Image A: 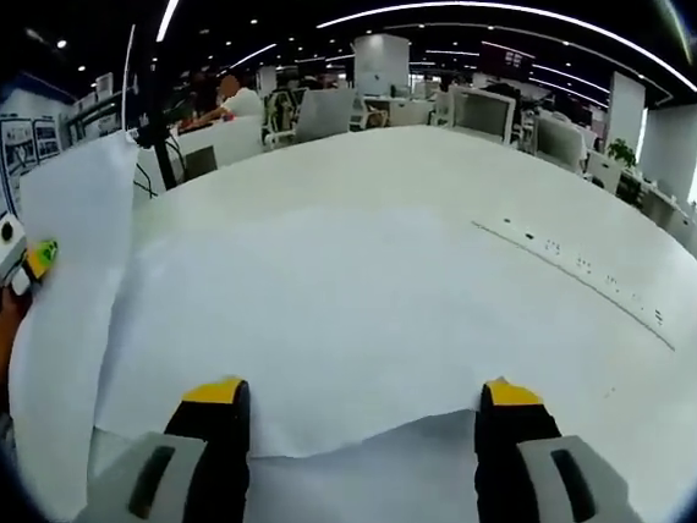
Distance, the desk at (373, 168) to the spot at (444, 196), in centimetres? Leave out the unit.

13.5

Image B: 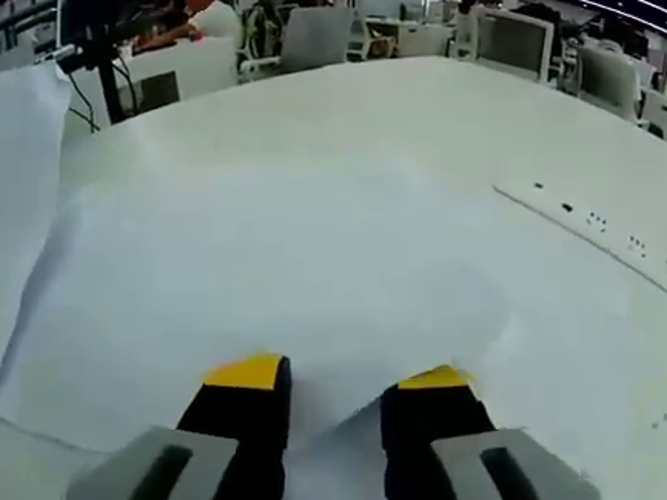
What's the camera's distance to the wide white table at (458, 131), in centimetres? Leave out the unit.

31.9

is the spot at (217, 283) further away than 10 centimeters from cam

yep

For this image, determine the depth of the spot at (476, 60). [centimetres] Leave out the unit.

143.5

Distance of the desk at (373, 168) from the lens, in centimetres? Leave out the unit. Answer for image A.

38.2

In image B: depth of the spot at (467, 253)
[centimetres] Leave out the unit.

17.9

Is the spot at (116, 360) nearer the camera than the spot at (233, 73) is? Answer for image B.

yep

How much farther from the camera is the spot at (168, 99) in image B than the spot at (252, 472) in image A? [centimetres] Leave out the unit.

142.7

